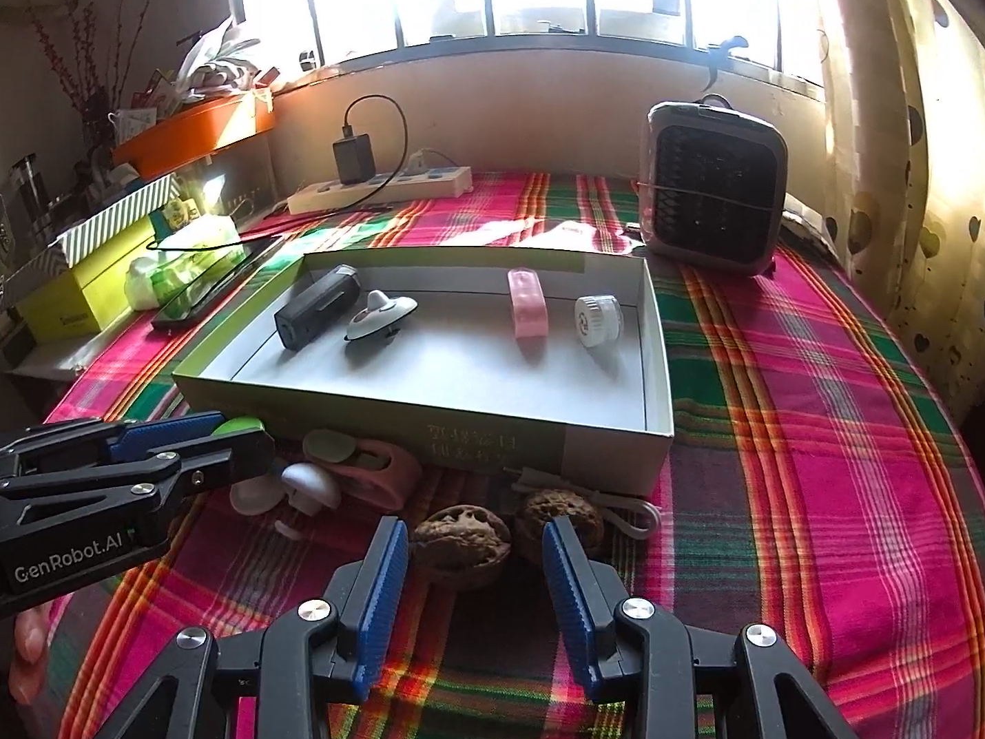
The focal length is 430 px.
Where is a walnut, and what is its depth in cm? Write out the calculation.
Pixel: (464, 543)
Edge pixels: (416, 529), (503, 562)
Size in the image = sqrt((503 - 416)^2 + (562 - 529)^2) = 93 px
Real size: about 2.9 cm
Depth = focal length * real size / size in the image = 430 * 2.9 / 93 = 13.4 cm
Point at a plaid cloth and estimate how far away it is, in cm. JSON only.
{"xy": [820, 499], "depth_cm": 14.0}
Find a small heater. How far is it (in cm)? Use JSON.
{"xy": [713, 182], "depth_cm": 23.4}
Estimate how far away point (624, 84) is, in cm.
40.6
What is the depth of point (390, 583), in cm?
9.3
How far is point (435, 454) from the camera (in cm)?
16.6
